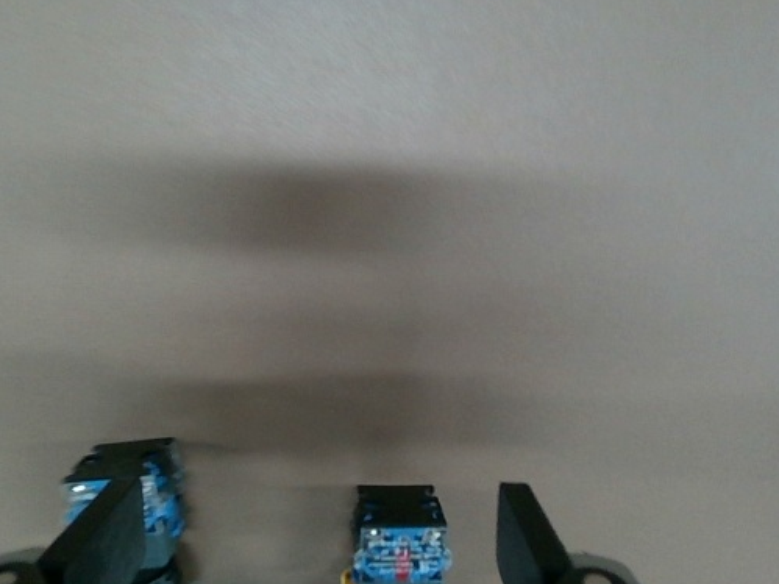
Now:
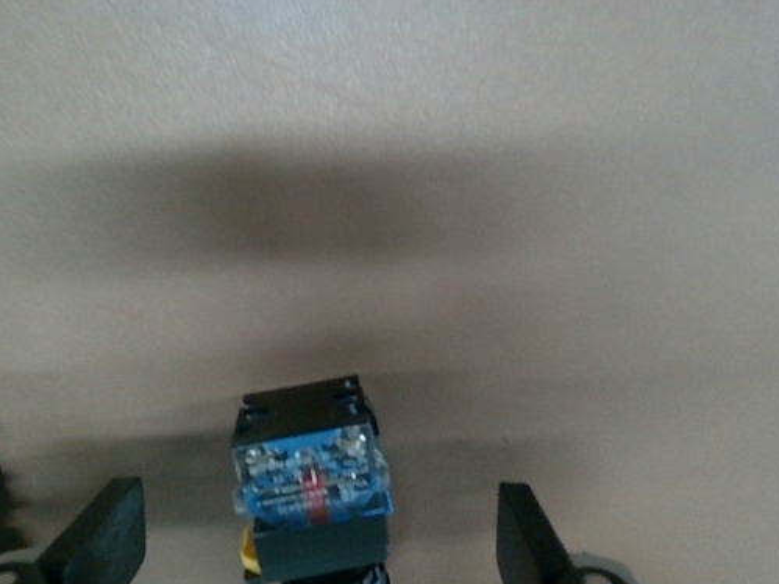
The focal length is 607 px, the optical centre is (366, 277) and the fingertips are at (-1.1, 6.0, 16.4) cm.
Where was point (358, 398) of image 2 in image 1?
[436, 505]
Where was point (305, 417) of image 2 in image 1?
[405, 515]
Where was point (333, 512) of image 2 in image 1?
[412, 577]
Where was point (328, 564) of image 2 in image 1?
out of view
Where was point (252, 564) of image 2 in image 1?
out of view
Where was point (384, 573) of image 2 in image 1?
out of view
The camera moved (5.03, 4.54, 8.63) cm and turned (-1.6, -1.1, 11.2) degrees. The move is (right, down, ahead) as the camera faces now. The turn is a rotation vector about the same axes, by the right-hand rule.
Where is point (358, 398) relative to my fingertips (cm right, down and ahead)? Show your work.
Match in image 1: (436, 505)
Lens distortion: small
With the camera's turn undone = (436, 505) rotated by (1.6, 1.1, -11.2) degrees = (488, 468)
Shift in x = 488 − 358 = 130 px
Pixels from centre = 488 − 366 = 122 px
Depth = (focal length × move right − pixels from centre × move ahead) / shift = (607 × 5.03 − 122 × 8.63) / 130 = (3053.21 − 1052.86) / 130 = 2000.35 / 130 = 15.4 cm
Right of the camera = (x − centre x) × depth / focal length = (358 − 366) × 15.4 / 607 = -0.2 cm
Down from the camera = (y − centre y) × depth / focal length = (398 − 277) × 15.4 / 607 = 3.1 cm
From the fingertips = (right, down, depth) − fingertips = (-0.2, 3.1, 15.4) − (-1.1, 6.0, 16.4) = (0.9, -2.9, -1.0) cm
Would closing now pinch that exact spot? no
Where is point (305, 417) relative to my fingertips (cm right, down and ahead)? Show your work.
Match in image 1: (405, 515)
Lens distortion: small
With the camera's turn undone = (405, 515) rotated by (1.6, 1.1, -11.2) degrees = (460, 483)
Shift in x = 460 − 305 = 155 px
Pixels from centre = 460 − 366 = 94 px
Depth = (focal length × move right − pixels from centre × move ahead) / shift = (607 × 5.03 − 94 × 8.63) / 155 = (3053.21 − 811.22) / 155 = 2241.99 / 155 = 14.5 cm
Right of the camera = (x − centre x) × depth / focal length = (305 − 366) × 14.5 / 607 = -1.5 cm
Down from the camera = (y − centre y) × depth / focal length = (417 − 277) × 14.5 / 607 = 3.3 cm
From the fingertips = (right, down, depth) − fingertips = (-1.5, 3.3, 14.5) − (-1.1, 6.0, 16.4) = (-0.4, -2.7, -1.9) cm
Would closing now pinch that exact spot? no
